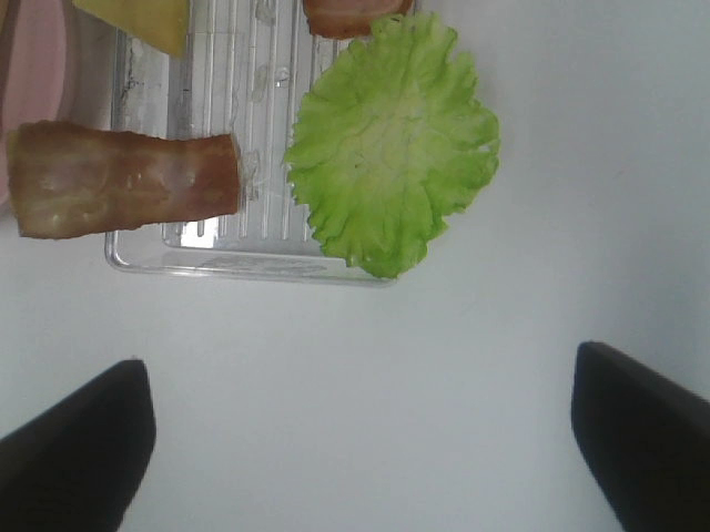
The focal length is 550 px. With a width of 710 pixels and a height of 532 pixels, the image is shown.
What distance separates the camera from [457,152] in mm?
225

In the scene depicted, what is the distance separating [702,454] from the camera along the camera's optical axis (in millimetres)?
81

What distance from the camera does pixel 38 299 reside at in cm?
30.0

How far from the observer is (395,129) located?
0.246 metres

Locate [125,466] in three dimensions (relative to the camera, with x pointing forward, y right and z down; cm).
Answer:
(10.6, -4.3, 4.2)

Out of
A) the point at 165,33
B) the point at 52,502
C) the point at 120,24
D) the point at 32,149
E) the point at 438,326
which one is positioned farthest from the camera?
the point at 438,326

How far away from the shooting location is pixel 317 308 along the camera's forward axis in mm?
299

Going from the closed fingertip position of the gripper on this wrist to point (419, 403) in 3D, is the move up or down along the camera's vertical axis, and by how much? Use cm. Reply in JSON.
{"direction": "down", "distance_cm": 5.5}

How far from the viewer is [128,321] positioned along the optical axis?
0.985 ft

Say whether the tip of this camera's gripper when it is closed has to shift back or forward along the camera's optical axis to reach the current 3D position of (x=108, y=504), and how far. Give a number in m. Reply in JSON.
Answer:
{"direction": "back", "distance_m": 0.020}

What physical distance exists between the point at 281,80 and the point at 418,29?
0.086 m

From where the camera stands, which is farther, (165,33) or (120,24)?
(165,33)

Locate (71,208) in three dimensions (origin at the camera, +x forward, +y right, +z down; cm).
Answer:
(21.9, -11.1, -1.4)

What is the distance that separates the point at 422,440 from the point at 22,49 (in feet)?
0.965

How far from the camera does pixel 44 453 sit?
0.269ft

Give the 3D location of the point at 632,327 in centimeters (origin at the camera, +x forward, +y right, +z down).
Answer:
(29.9, 14.9, 4.4)

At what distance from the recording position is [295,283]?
0.980 feet

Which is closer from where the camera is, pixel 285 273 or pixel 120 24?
pixel 120 24

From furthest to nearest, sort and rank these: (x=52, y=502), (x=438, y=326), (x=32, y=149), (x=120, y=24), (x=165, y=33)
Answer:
(x=438, y=326)
(x=165, y=33)
(x=120, y=24)
(x=32, y=149)
(x=52, y=502)

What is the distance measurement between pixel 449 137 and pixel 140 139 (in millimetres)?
141

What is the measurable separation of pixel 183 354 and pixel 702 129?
0.300 metres

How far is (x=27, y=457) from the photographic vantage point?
0.080m

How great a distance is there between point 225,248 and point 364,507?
0.525 feet

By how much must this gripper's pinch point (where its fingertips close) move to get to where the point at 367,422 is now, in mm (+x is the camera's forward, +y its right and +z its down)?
(182, 7, 65)

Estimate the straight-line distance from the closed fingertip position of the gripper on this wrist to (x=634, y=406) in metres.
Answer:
0.054

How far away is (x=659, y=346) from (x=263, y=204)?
225 mm

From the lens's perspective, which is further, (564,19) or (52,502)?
(564,19)
